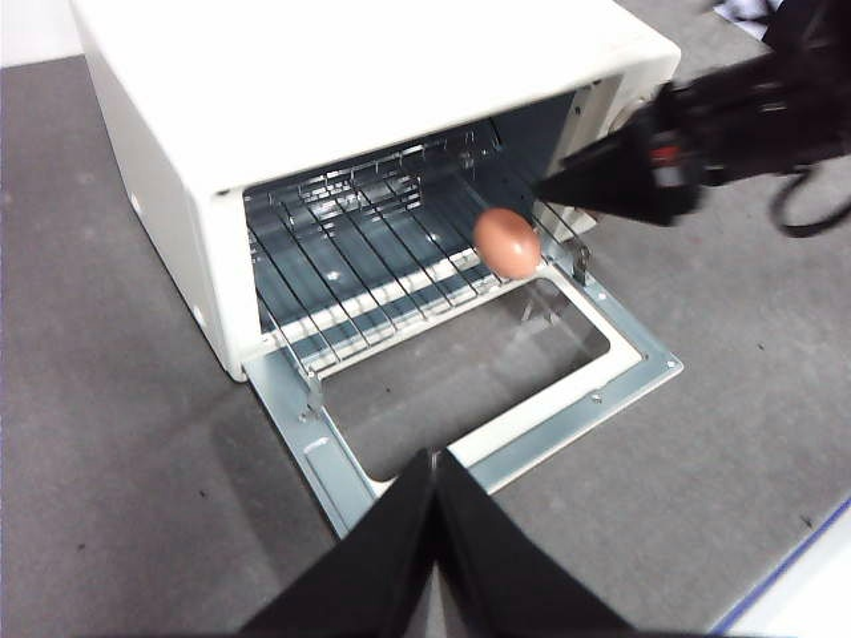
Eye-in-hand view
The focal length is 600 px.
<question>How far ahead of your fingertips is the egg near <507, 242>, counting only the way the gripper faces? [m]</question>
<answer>Close to 0.343 m.</answer>
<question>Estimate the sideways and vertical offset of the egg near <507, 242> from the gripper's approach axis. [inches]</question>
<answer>It's 2.1 in right and 1.3 in down in the gripper's frame.</answer>
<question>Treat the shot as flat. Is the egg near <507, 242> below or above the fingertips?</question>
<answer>In the shot, the egg near <507, 242> is above the fingertips.</answer>
